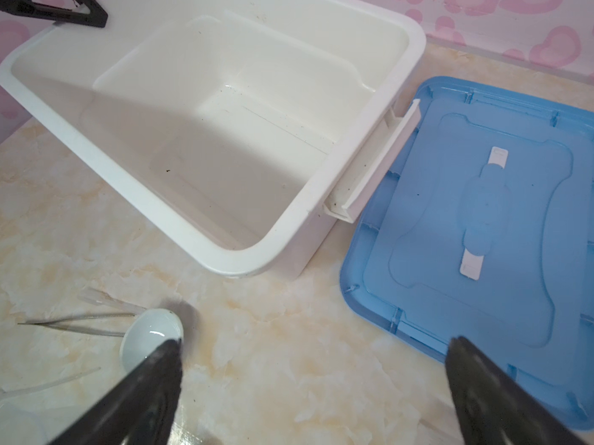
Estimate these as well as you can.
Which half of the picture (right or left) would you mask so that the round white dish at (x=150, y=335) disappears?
Left.
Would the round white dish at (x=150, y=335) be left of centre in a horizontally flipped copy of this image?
No.
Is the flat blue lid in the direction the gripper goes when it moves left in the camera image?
No.
